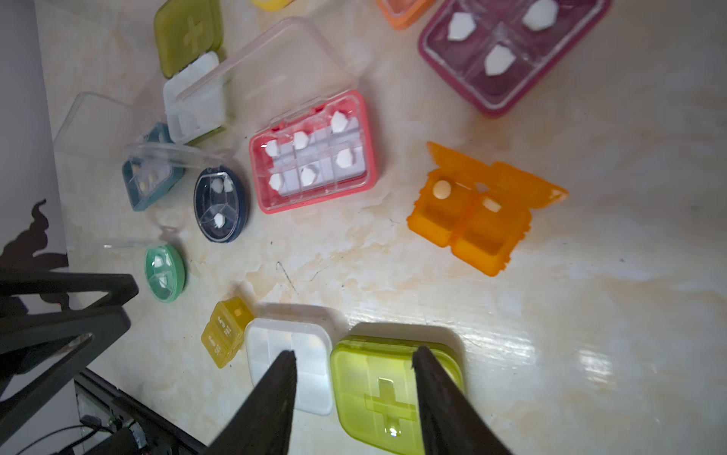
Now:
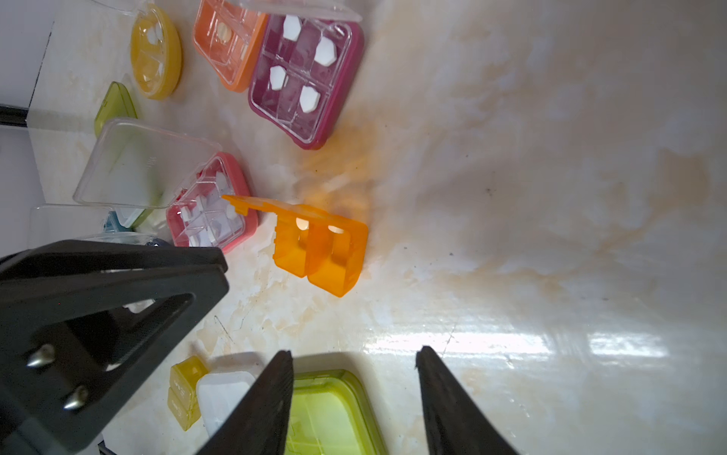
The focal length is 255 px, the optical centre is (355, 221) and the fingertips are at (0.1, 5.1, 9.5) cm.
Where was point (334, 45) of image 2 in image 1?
[558, 9]
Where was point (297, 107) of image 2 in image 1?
[480, 65]
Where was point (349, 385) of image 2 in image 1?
[454, 359]
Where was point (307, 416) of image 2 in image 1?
[402, 381]
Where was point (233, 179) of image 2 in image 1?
[366, 125]
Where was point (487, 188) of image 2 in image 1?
[692, 206]
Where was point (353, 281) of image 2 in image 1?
[504, 263]
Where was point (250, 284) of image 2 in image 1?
[339, 240]
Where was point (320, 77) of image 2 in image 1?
[526, 40]
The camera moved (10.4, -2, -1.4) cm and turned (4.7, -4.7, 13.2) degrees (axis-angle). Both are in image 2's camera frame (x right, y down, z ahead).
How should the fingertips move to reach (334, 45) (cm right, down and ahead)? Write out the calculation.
Same point in image 1: (558, 9)
Lens distortion: small
Without the rotation = (558, 9) rotated by (-4.7, 4.7, -13.2) degrees = (525, -11)
Shift in x = 525 − 334 = 191 px
Pixels from centre = 525 − 355 = 170 px
Depth = (focal length × move right − pixels from centre × move ahead) ÷ shift = (255 × 10.4 − 170 × (-1.4)) ÷ 191 = (2652 − (-238)) ÷ 191 = 2890 ÷ 191 = 15.1 cm
Right of the camera ≈ -1.2 cm
Down from the camera ≈ -9.7 cm
Offset = (right, down, depth) − fingertips = (-1.2, -9.7, 15.1) − (0.1, 5.1, 9.5) = (-1.3, -14.8, 5.6) cm
Would the fingertips close on that exact spot? no
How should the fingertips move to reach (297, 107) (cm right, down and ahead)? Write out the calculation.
Same point in image 1: (480, 65)
Lens distortion: small
Without the rotation = (480, 65) rotated by (-4.7, 4.7, -13.2) degrees = (463, 61)
Shift in x = 463 − 297 = 166 px
Pixels from centre = 463 − 355 = 108 px
Depth = (focal length × move right − pixels from centre × move ahead) ÷ shift = (255 × 10.4 − 108 × (-1.4)) ÷ 166 = (2652 − (-151.2)) ÷ 166 = 2803.2 ÷ 166 = 16.9 cm
Right of the camera ≈ -3.9 cm
Down from the camera ≈ -7.1 cm
Offset = (right, down, depth) − fingertips = (-3.9, -7.1, 16.9) − (0.1, 5.1, 9.5) = (-4.0, -12.2, 7.4) cm
Would the fingertips close on that exact spot? no
